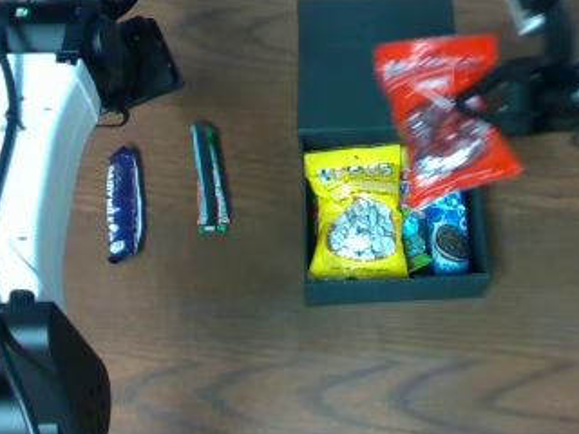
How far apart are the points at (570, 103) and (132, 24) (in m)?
0.386
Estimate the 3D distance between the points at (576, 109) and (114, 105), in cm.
40.2
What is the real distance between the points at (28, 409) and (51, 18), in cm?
25.8
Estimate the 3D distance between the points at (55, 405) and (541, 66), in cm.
46.5
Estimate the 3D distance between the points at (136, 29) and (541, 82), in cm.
35.6
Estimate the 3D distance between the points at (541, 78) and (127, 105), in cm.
36.5
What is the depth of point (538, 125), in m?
0.699
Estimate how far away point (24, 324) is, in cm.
43.9
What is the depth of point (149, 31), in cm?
72.8
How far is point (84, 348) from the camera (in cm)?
49.2
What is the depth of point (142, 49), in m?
0.729
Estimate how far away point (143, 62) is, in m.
0.730
